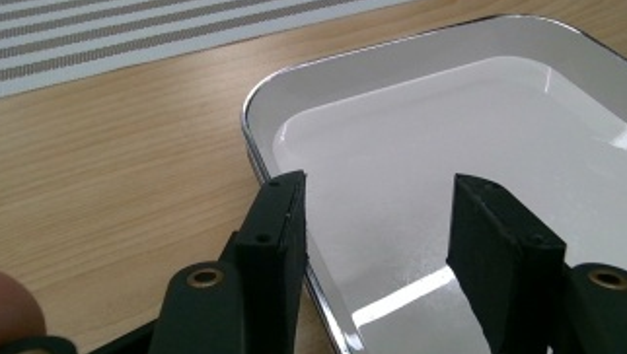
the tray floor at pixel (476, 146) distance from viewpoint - 167 millimeters
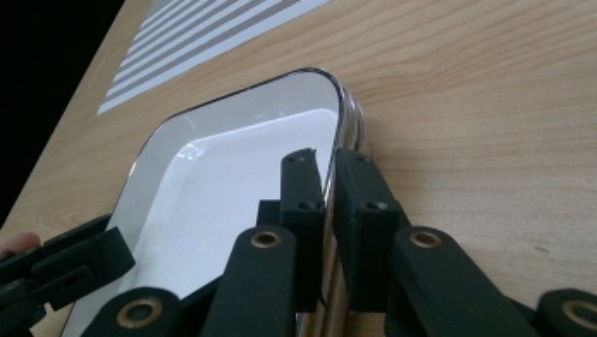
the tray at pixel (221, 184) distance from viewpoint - 196 millimeters
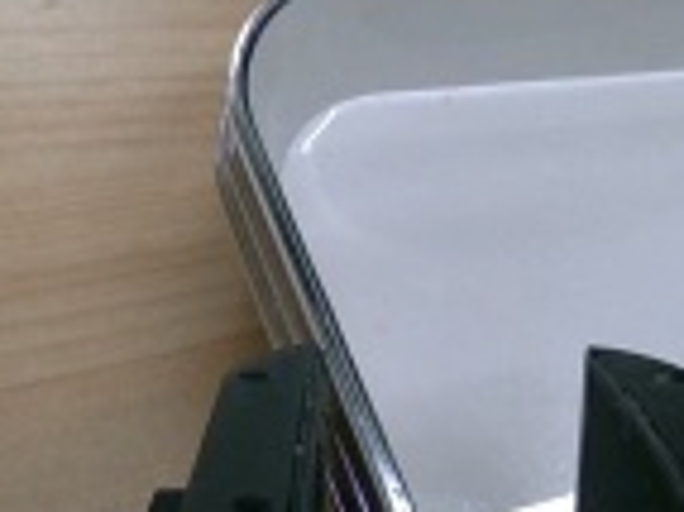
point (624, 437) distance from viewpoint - 84 millimeters
